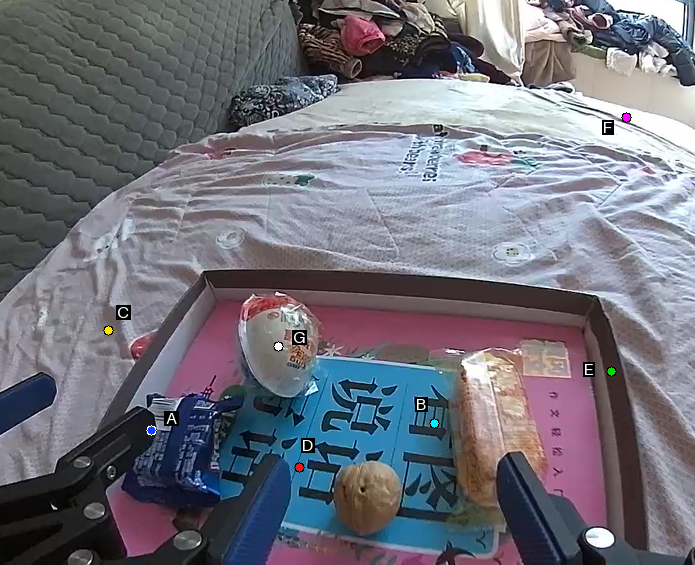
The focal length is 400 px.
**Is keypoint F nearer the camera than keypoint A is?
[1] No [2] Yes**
[1] No

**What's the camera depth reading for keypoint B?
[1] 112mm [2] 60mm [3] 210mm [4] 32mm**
[3] 210mm

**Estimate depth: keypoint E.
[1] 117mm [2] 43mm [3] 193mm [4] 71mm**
[3] 193mm

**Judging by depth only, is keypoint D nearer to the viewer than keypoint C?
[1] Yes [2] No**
[1] Yes

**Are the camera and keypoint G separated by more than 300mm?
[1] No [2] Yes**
[1] No

